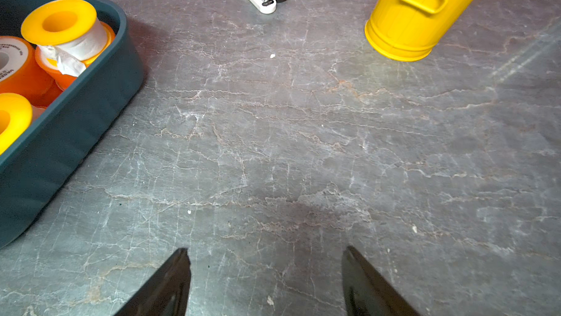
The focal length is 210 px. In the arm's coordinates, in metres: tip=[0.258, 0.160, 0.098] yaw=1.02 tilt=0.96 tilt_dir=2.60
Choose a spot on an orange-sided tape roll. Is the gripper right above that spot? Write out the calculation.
Orange-sided tape roll: pixel (17, 67)
Spot straight below the gripper: (264, 261)
Offset right in the picture ~ -0.226 m
Offset up in the picture ~ 0.143 m
Picture right, in the arm's axes = (cos(yaw), sin(yaw)) = (cos(1.02), sin(1.02)) = (0.523, 0.852)
Picture up, in the arm's axes = (-sin(yaw), cos(yaw)) = (-0.852, 0.523)
Move = offset right * picture right + offset up * picture up = -0.226 * (0.523, 0.852) + 0.143 * (-0.852, 0.523) = (-0.240, -0.118) m
New position = tip + move = (0.258, 0.160) + (-0.240, -0.118) = (0.018, 0.042) m
Distance to move = sqrt((-0.240)**2 + (-0.118)**2) = 0.267 m
Lined up (within 0.02 m)? 0.267 >= 0.02, so no
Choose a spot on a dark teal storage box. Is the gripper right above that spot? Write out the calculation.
Dark teal storage box: pixel (46, 148)
Spot straight below the gripper: (264, 261)
Offset right in the picture ~ -0.173 m
Offset up in the picture ~ 0.071 m
Picture right, in the arm's axes = (cos(yaw), sin(yaw)) = (cos(1.02), sin(1.02)) = (0.523, 0.852)
Picture up, in the arm's axes = (-sin(yaw), cos(yaw)) = (-0.852, 0.523)
Move = offset right * picture right + offset up * picture up = -0.173 * (0.523, 0.852) + 0.071 * (-0.852, 0.523) = (-0.151, -0.110) m
New position = tip + move = (0.258, 0.160) + (-0.151, -0.110) = (0.107, 0.050) m
Distance to move = sqrt((-0.151)**2 + (-0.110)**2) = 0.187 m
Lined up (within 0.02 m)? 0.187 >= 0.02, so no
